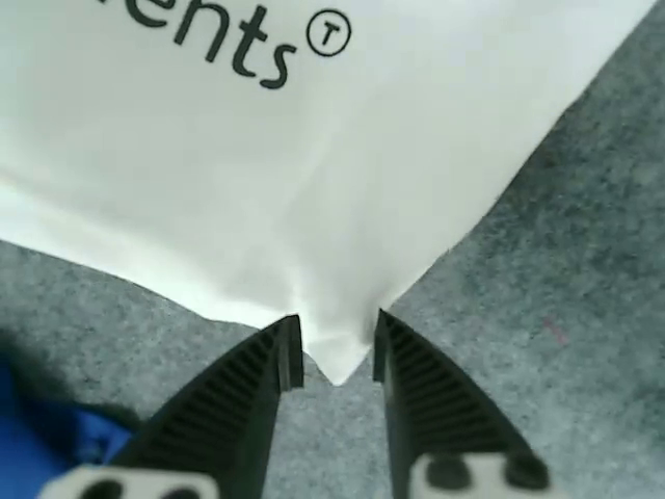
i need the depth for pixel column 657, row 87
139 mm.
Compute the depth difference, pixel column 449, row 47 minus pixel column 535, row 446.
-66 mm.
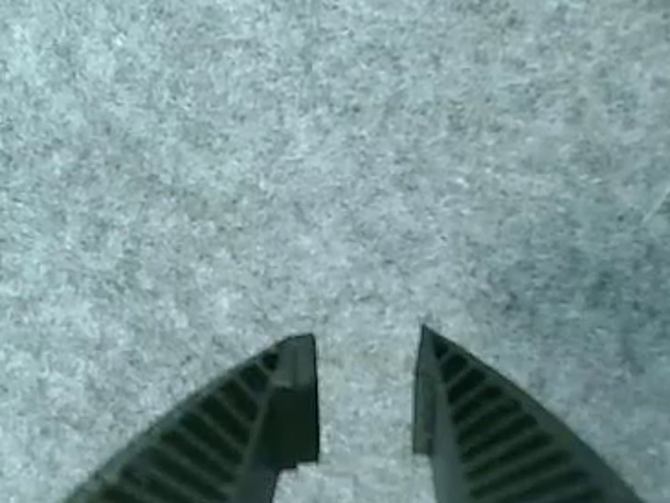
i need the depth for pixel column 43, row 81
195 mm.
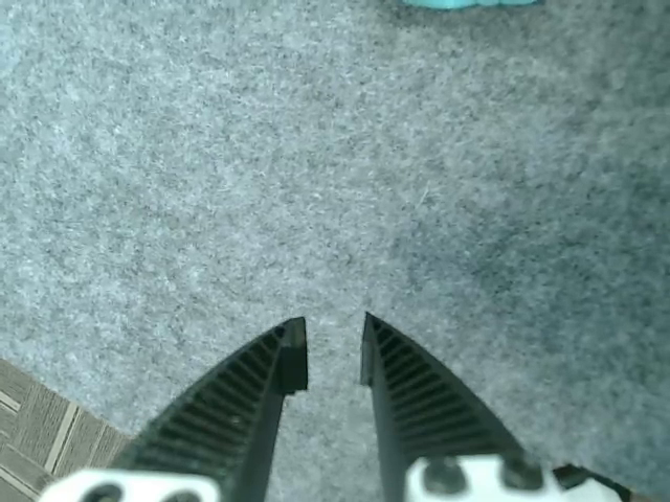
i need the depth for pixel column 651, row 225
143 mm.
